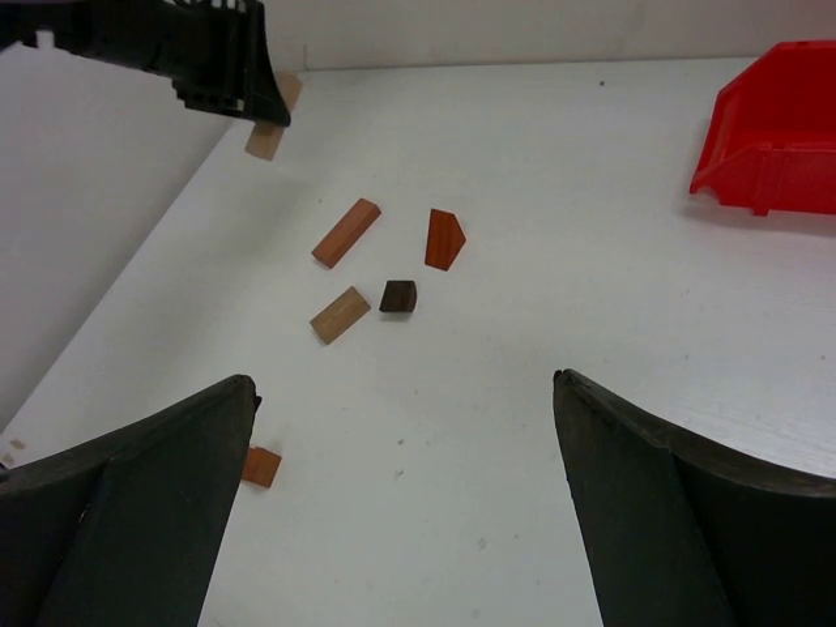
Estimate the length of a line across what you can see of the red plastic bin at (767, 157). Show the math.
Real span: about 13.4 cm
Edges: (762, 56), (762, 214)
Span in the image = 214 - 56 = 158 px
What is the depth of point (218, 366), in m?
0.573
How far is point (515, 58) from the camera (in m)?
0.644
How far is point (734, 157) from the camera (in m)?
0.391
